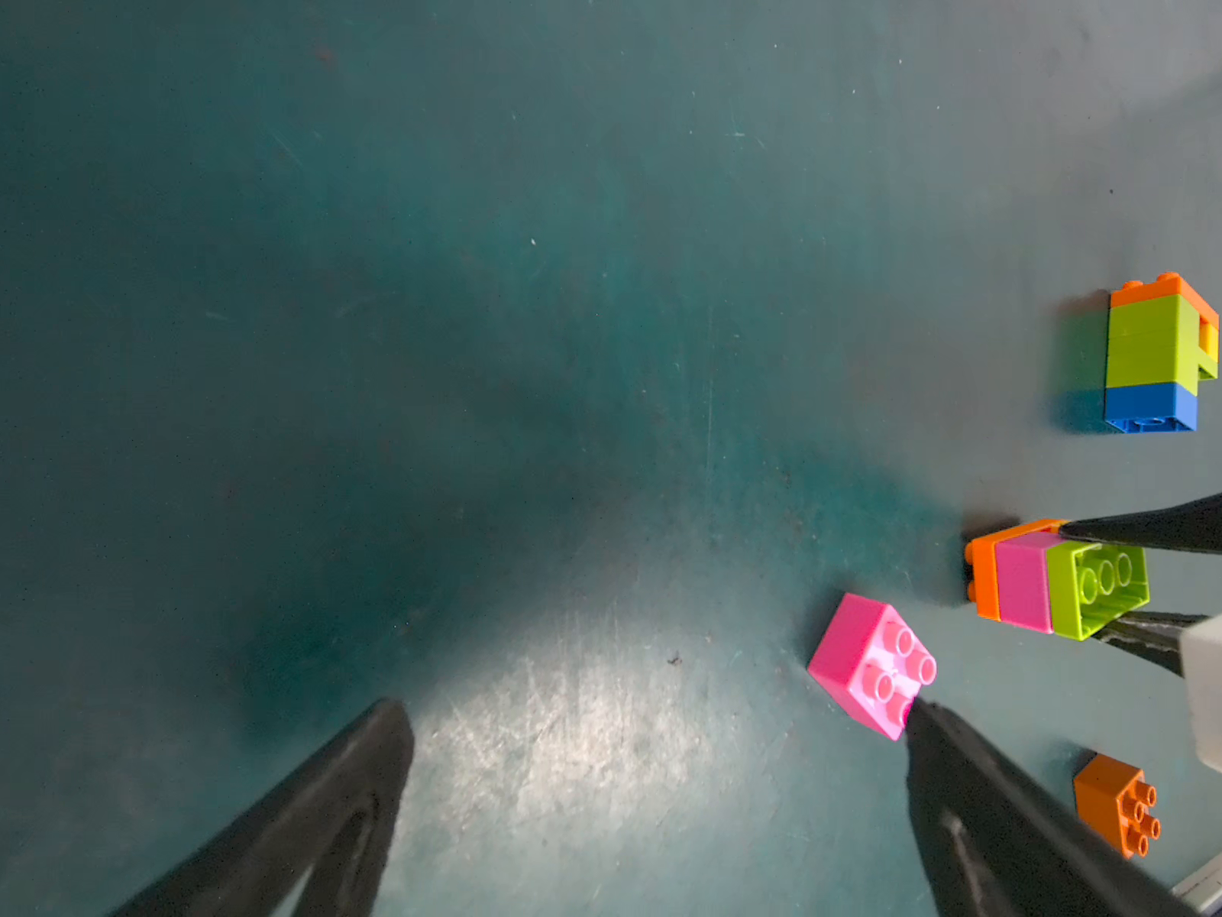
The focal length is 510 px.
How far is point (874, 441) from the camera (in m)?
0.197
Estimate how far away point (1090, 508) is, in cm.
28.3
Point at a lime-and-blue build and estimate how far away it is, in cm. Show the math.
Pixel: (1161, 316)
Opposite edges: (1158, 431), (1166, 274)
Size in pixels = sqrt((1166 - 1158)^2 + (431 - 274)^2) = 157 px
Physical size ≈ 8.1 cm
Depth = focal length * physical size / size in pixels = 510 * 8.1 / 157 = 26.3 cm
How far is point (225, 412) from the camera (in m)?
0.102
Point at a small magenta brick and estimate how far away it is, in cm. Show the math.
Pixel: (871, 666)
Opposite edges: (825, 634), (919, 690)
Size in pixels = sqrt((919 - 825)^2 + (690 - 634)^2) = 109 px
Physical size ≈ 3.6 cm
Depth = focal length * physical size / size in pixels = 510 * 3.6 / 109 = 16.8 cm
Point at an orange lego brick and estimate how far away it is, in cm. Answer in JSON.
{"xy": [983, 594], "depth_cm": 21.6}
